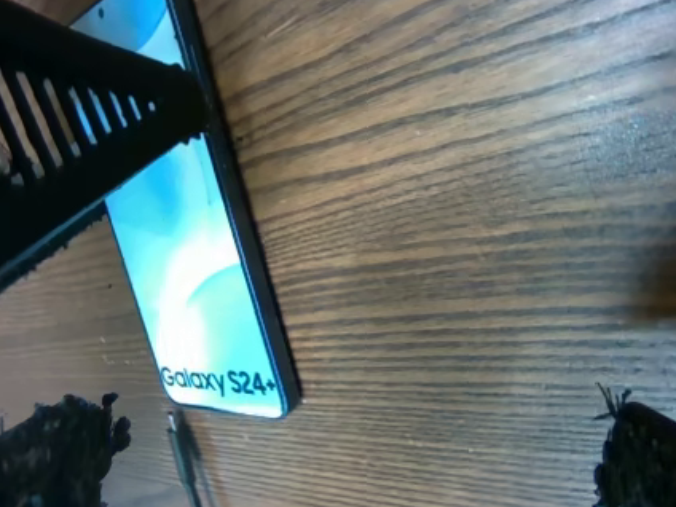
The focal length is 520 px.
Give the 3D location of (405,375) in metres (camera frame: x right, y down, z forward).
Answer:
(0.021, 0.036, 0.156)

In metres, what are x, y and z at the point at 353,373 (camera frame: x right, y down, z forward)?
(0.005, 0.039, 0.168)

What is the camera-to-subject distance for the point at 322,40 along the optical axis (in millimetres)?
141

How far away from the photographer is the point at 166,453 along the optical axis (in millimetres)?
255

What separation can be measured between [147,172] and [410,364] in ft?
0.39

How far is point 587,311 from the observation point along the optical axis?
4.67 inches

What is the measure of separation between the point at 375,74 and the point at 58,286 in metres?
0.22

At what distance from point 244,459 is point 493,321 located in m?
0.13

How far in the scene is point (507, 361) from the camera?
5.29 inches

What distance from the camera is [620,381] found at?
0.388 ft

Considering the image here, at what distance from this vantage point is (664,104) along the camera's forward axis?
3.88 inches

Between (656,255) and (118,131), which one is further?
(118,131)

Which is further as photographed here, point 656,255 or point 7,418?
point 7,418

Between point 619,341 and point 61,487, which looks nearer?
point 61,487

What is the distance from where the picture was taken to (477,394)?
0.468 feet

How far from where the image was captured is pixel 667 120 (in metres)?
0.10

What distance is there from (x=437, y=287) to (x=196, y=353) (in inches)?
4.22

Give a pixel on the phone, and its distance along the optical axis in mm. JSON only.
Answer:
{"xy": [201, 273], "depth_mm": 189}
